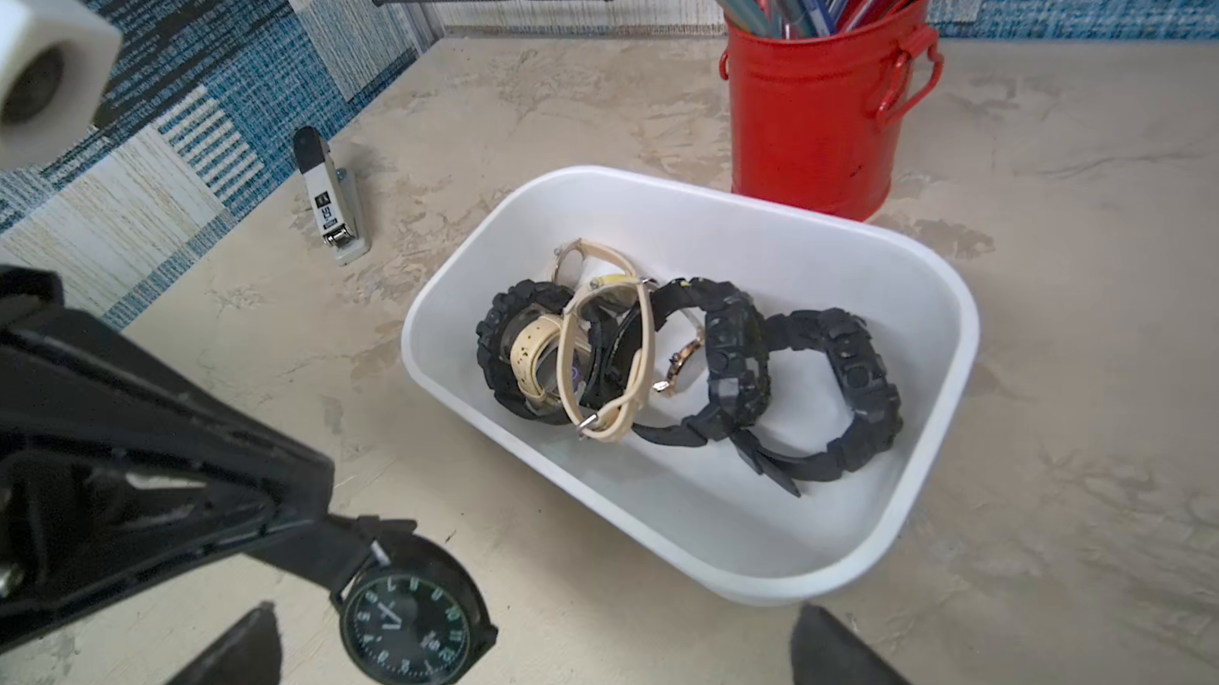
- Give your best guess for how wide the dark round-dial watch is.
- 1.8in
- What's the range from the camera to the dark round-dial watch?
- 6.6in
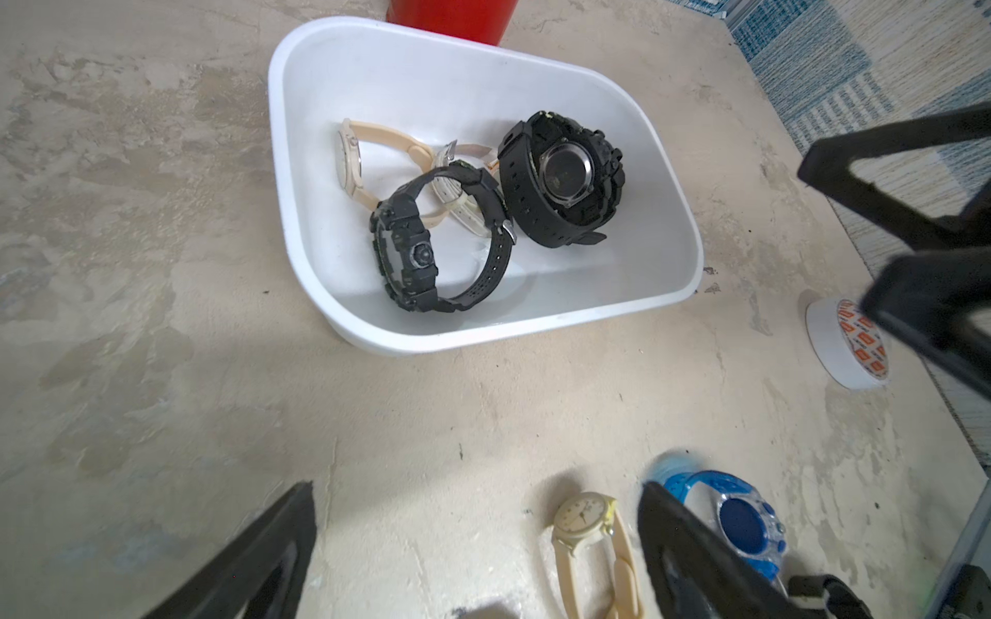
- Give your best guess for how wide the black watch located at <400, 241> is.
- 3.1in
- What's the range from the camera to the black watch located at <400, 241>?
- 6.2in
